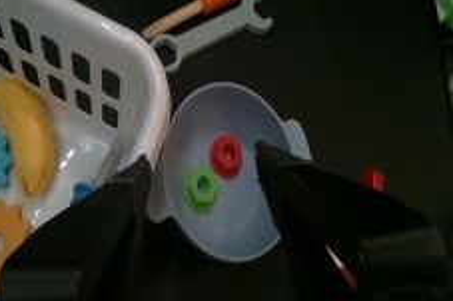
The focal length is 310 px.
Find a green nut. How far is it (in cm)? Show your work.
Location: (206, 178)
Endpoints: (186, 190), (216, 190)
Size in pixels = 216 − 186 = 30 px
Real size ≈ 2.6 cm
Distance from the camera = focal length × real size / size in pixels = 310 × 2.6 / 30 = 26.9 cm
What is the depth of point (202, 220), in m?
0.275
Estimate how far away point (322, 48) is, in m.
0.365
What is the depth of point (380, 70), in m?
0.372
